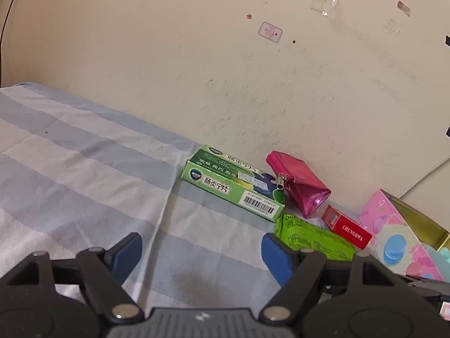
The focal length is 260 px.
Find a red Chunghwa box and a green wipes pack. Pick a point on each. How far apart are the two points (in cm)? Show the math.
Red Chunghwa box: pixel (339, 224), depth ≈ 28.3 cm
Green wipes pack: pixel (214, 171), depth ≈ 29.9 cm
Gap in the image plane ≈ 17.2 cm
Depth gap = 29.9 - 28.3 = 1.6 cm
Straight-line distance = √(gap in the image plane² + depth gap²) = √(17.2² + 1.6²) = 17.3 cm
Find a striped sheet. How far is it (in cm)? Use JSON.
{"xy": [34, 166], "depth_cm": 22.7}
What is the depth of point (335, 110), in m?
0.378
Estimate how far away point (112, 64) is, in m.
0.400
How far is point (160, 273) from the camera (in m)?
0.184
